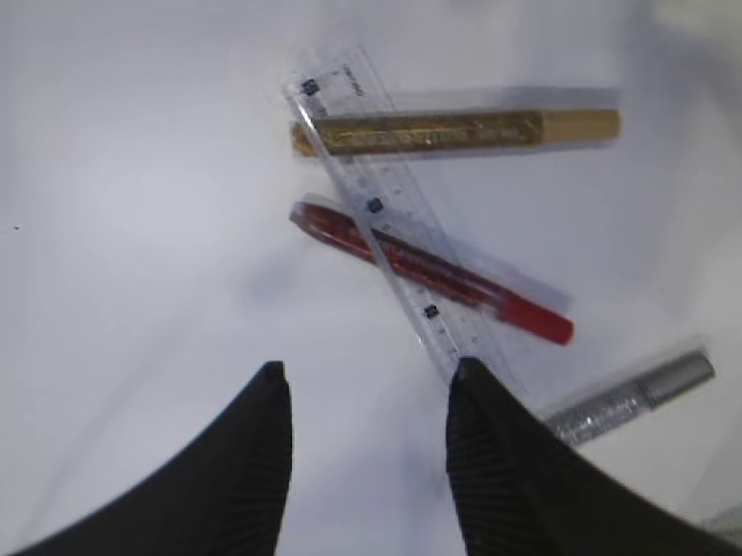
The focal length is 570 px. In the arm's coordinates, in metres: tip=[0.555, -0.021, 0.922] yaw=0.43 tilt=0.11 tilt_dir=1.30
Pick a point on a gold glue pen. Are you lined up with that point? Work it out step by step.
Gold glue pen: pixel (452, 130)
Where the gripper would land: (341, 221)
Offset right in the picture ≈ 0.045 m
Offset up in the picture ≈ 0.036 m
Picture right, in the arm's axes = (cos(yaw), sin(yaw)) = (cos(0.43), sin(0.43)) = (0.909, 0.417)
Picture up, in the arm's axes = (-sin(yaw), cos(yaw)) = (-0.417, 0.909)
Move = offset right * picture right + offset up * picture up = 0.045 * (0.909, 0.417) + 0.036 * (-0.417, 0.909) = (0.026, 0.051) m
Goal = tip + move = (0.555, -0.021) + (0.026, 0.051) = (0.581, 0.030) m
Length of the move = sqrt(0.026^2 + 0.051^2) = 0.057 m
Lined up (within 0.02 m)? 0.057 >= 0.02, so no
